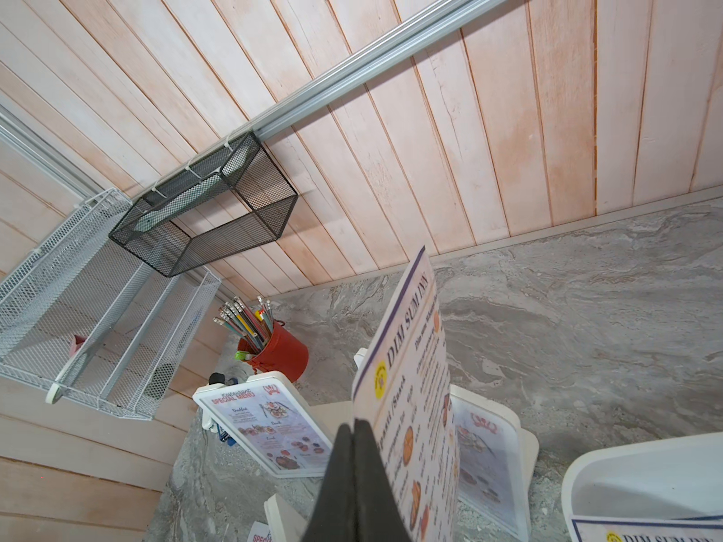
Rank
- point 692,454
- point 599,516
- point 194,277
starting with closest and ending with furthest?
1. point 692,454
2. point 599,516
3. point 194,277

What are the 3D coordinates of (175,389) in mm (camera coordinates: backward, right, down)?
(-742, -461, 273)

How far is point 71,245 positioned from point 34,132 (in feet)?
0.845

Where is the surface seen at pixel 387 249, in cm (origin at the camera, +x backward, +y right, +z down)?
(-68.4, 5.5, -4.7)

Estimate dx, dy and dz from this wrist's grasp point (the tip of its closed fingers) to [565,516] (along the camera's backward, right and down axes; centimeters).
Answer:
(-19.4, 19.2, 16.5)

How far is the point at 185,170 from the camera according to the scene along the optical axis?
563mm

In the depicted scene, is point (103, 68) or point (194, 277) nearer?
point (103, 68)

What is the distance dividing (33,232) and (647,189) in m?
1.103

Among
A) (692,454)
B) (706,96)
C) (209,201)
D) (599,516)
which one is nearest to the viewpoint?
(692,454)

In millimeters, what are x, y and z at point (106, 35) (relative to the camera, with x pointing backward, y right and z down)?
(-451, -390, -336)

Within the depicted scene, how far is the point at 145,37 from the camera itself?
1.461 ft

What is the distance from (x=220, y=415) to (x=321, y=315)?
1.051 ft

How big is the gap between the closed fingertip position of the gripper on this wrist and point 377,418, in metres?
0.012

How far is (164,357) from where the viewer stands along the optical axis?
0.656m

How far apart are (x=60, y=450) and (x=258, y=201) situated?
578 mm

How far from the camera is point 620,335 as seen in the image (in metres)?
0.411

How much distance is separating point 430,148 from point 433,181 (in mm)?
60

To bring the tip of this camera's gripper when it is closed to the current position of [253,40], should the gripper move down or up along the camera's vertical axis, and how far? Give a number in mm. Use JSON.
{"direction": "up", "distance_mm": 357}

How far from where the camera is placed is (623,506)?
0.311 metres

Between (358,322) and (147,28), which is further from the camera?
(358,322)

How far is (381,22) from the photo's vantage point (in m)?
0.390

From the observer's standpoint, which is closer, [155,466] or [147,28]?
[147,28]

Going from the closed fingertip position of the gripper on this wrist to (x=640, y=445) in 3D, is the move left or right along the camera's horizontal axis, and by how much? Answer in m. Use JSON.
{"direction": "right", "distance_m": 0.263}

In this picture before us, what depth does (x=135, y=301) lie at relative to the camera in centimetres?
63.7

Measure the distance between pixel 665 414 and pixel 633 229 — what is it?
0.262m

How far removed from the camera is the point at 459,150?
0.500 m

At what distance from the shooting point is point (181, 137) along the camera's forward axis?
561 millimetres
